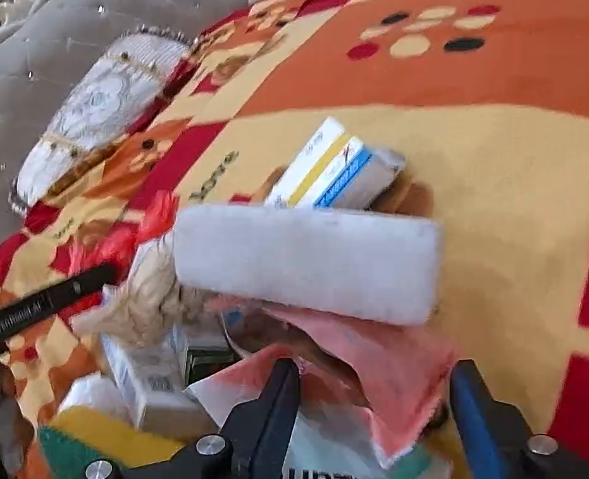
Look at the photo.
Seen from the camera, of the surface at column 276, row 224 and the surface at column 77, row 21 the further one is the surface at column 77, row 21.
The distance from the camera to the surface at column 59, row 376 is 12 inches.
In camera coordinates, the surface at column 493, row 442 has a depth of 3 inches.
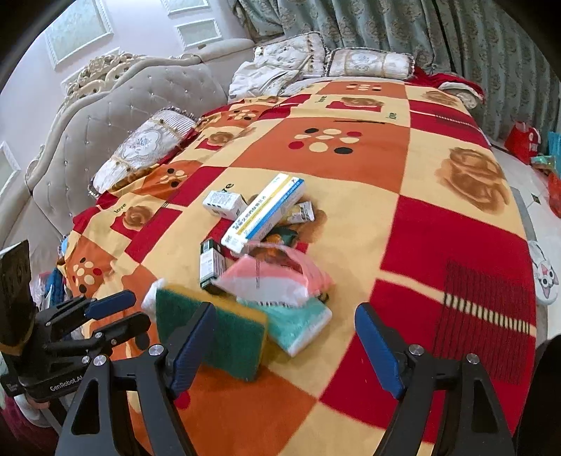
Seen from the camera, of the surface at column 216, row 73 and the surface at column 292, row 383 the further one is the surface at column 216, row 73.
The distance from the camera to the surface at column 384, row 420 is 5 inches.
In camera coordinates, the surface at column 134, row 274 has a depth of 12 inches.
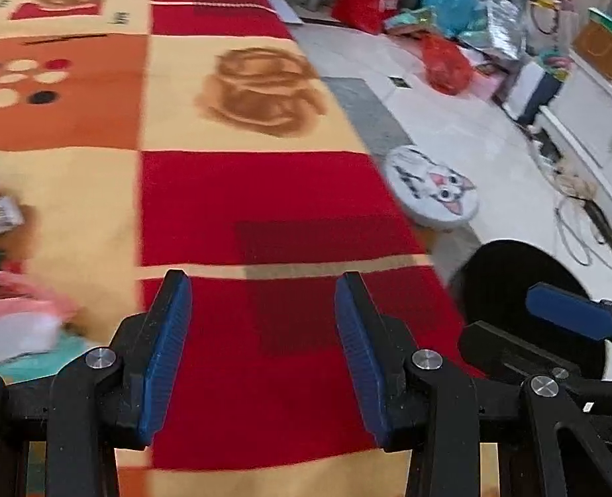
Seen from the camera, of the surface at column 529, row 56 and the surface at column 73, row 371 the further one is the surface at column 529, row 56.
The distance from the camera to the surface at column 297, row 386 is 10 inches.
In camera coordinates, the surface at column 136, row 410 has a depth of 3 inches.
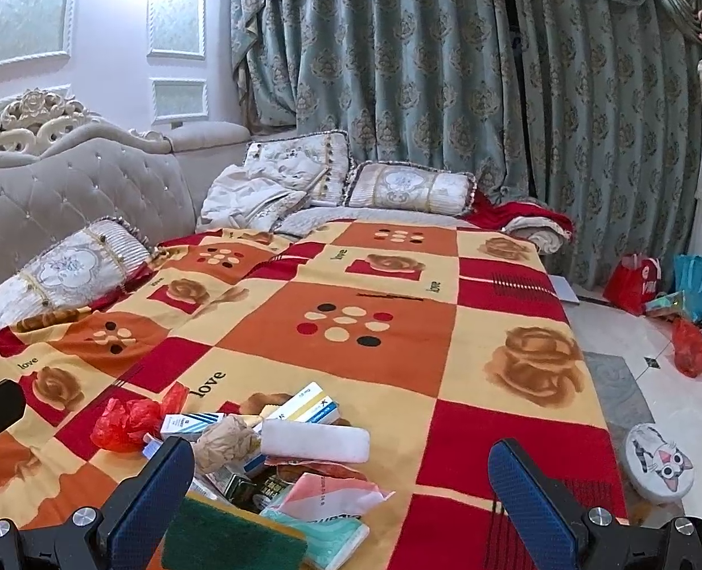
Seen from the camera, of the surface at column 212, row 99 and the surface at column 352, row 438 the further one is the surface at column 212, row 99.
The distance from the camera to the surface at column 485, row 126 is 67 inches.
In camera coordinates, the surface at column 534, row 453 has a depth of 12 inches.
